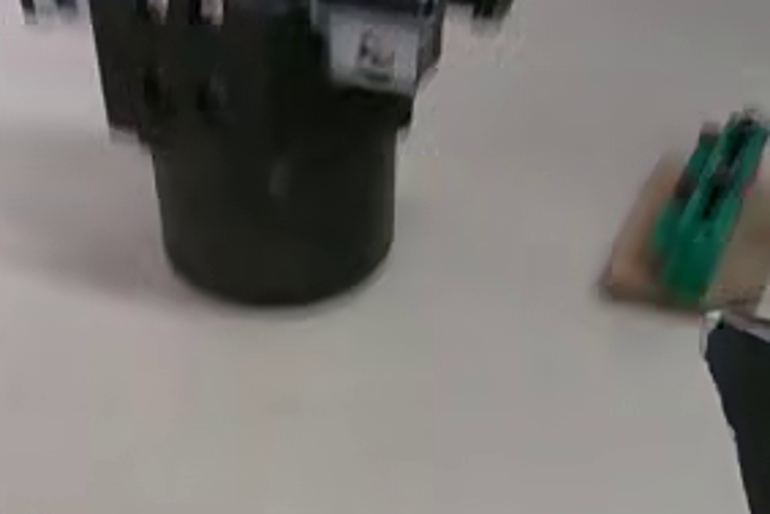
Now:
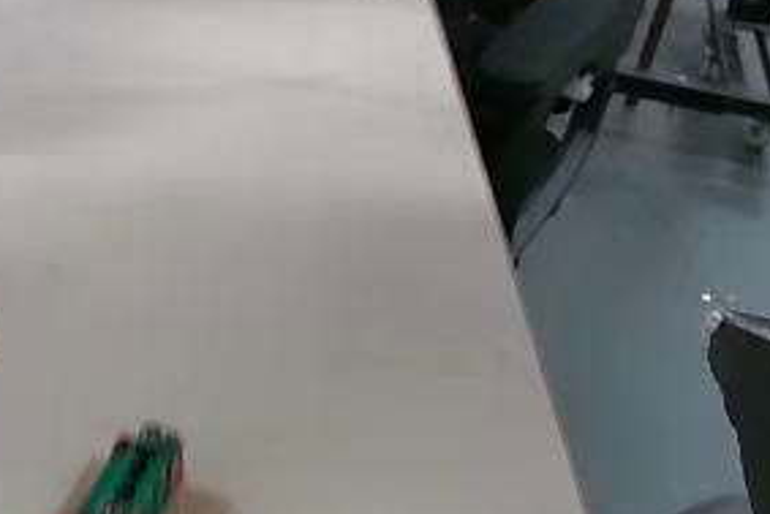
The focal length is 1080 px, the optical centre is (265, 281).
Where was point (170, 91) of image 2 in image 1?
out of view
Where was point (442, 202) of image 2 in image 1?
out of view
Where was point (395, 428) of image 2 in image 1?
out of view
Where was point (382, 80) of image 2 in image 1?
out of view
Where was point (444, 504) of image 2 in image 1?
out of view
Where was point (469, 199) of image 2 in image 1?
out of view
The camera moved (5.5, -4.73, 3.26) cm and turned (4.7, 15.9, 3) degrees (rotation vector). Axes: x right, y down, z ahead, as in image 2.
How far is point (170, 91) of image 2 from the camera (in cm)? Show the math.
Same point in image 1: out of view, so can't triangulate
Depth by eye ≈ 38.0 cm
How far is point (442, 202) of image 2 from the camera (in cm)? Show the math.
Same point in image 1: out of view, so can't triangulate
Depth by eye ≈ 32.9 cm
